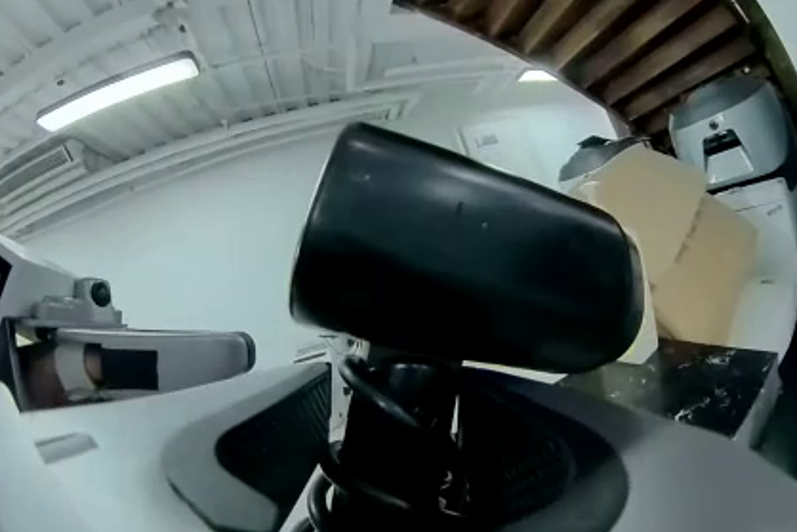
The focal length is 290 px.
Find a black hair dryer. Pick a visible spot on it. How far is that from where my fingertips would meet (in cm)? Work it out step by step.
Where the fingertips would meet: pixel (383, 368), depth ≈ 10.7 cm
Black hair dryer: pixel (458, 250), depth ≈ 7.1 cm
Ahead = object depth − fingertip depth = 7.1 − 10.7 = -3.6 cm
Right of the fingertips ≈ 2.1 cm
Down from the fingertips ≈ -4.8 cm
Distance = √(ahead² + right² + down²) = √((-3.6)² + 2.1² + (-4.8)²) = 6.4 cm
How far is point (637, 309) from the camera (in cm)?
7.9
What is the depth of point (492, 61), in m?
2.64
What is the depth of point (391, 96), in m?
2.65
